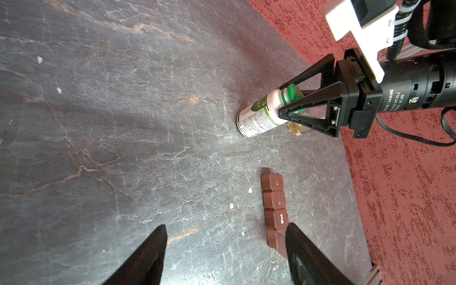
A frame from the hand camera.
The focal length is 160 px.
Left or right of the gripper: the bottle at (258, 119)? right
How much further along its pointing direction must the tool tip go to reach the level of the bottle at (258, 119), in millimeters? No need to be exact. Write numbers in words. one hundred eighty-four millimetres
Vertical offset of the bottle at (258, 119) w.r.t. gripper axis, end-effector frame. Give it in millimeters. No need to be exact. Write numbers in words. two millimetres up
